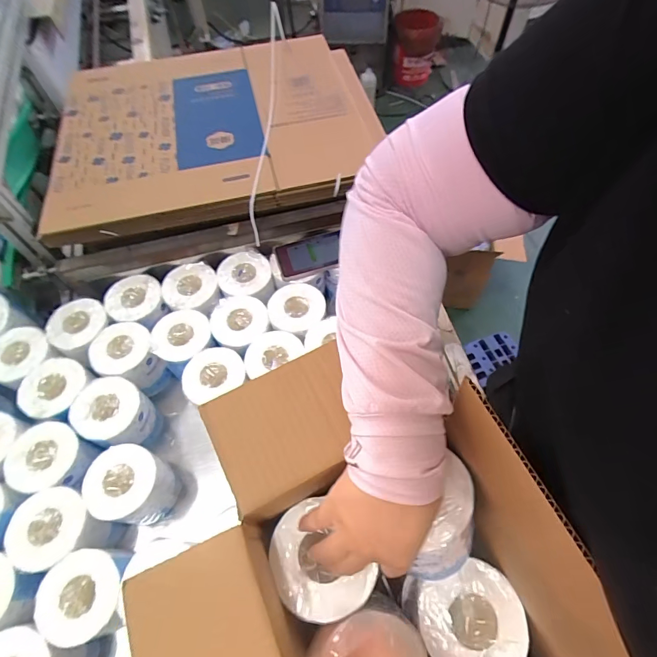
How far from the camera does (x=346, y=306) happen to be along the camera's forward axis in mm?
304

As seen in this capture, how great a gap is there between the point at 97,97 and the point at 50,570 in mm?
874

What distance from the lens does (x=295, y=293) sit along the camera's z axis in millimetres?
701

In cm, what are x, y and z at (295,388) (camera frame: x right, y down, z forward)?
(-3.0, 5.5, 36.5)

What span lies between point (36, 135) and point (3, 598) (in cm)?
94.9

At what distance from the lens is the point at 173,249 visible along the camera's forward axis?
703mm

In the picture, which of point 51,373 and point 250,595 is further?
point 51,373

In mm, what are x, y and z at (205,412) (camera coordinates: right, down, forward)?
(-108, 74, 351)

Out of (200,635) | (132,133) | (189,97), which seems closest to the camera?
(200,635)

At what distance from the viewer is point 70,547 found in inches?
20.30

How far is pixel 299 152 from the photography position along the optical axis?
0.87 meters

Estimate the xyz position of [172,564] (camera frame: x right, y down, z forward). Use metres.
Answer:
(-0.123, 0.185, 0.312)

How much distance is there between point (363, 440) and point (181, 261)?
1.892 ft

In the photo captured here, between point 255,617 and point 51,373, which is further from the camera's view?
point 51,373

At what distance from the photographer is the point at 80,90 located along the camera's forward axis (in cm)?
85.3

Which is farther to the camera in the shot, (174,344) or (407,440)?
(174,344)

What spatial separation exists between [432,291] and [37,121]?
1096 millimetres

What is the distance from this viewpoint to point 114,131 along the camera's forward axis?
30.83 inches

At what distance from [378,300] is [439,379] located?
73mm

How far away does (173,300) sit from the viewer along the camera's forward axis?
700 millimetres

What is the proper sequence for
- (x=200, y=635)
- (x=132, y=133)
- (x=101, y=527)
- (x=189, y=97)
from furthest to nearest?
(x=189, y=97) > (x=132, y=133) > (x=101, y=527) > (x=200, y=635)

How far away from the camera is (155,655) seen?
29.4 cm

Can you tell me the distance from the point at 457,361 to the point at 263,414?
320 millimetres
